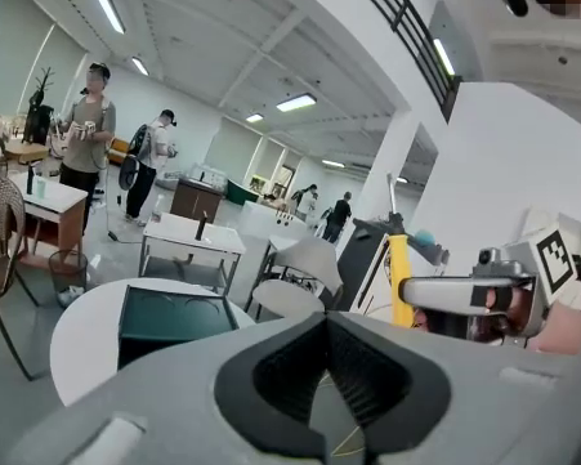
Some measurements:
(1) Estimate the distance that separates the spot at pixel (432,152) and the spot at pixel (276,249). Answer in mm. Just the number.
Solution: 2643
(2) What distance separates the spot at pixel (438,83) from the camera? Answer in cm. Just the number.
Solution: 187.1
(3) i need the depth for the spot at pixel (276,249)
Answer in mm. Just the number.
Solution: 1897
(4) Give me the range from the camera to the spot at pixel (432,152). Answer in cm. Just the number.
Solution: 228.2
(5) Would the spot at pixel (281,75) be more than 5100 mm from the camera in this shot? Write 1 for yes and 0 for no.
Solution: 0
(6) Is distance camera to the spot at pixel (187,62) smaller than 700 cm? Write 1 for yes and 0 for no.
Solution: 1
